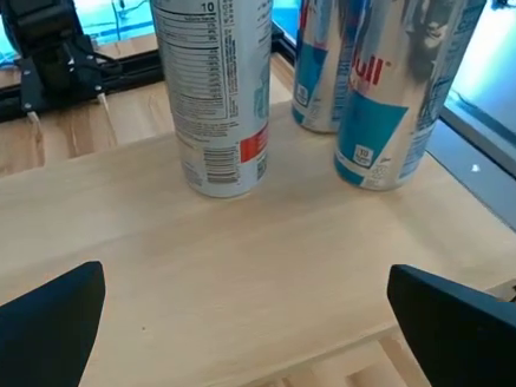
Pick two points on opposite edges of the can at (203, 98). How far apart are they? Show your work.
Physical size ≈ 5.3 cm
Endpoints: (169, 98), (268, 98)
Size in the image = 268 − 169 = 99 px
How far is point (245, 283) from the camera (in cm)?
21.0
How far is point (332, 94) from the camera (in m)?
0.257
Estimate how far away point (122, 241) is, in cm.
23.7
